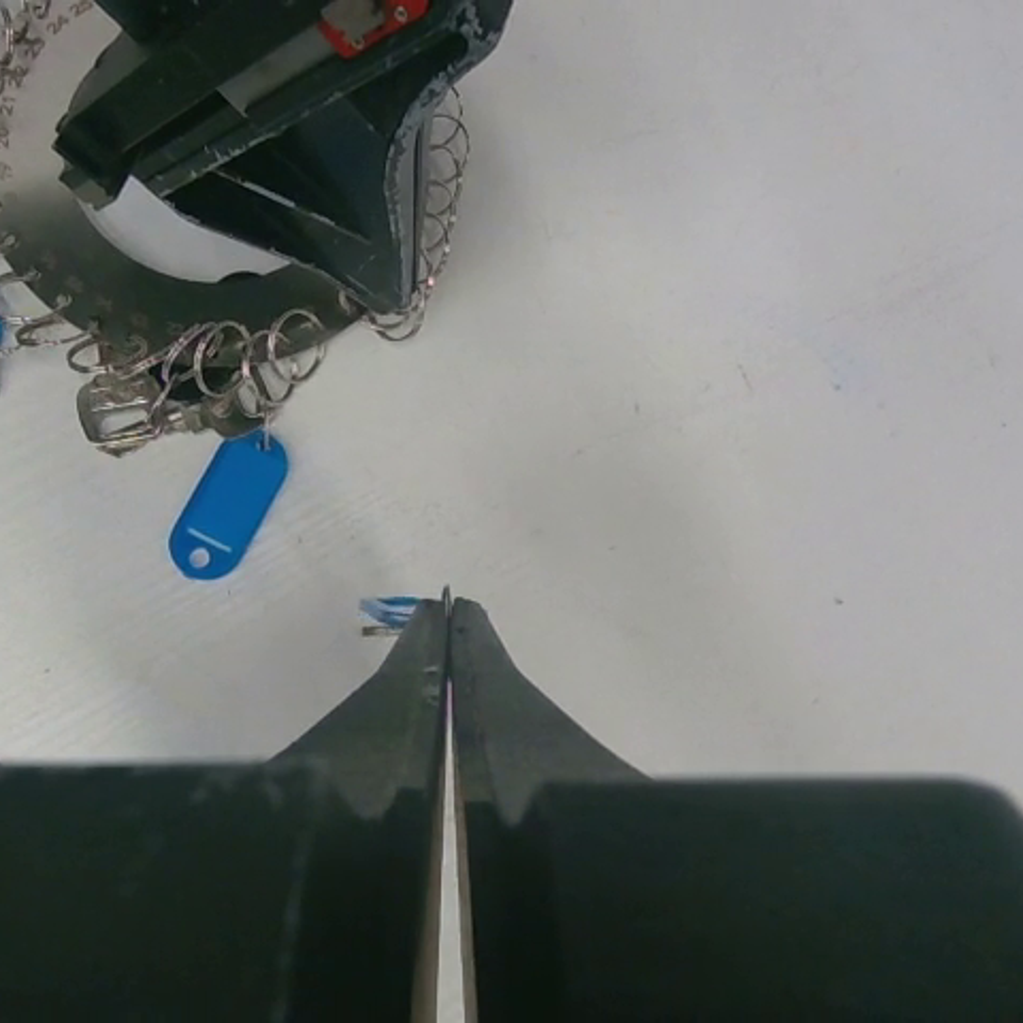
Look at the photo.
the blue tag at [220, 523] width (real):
0.022 meters.
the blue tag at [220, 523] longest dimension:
0.046 meters.
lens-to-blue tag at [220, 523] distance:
0.246 meters.
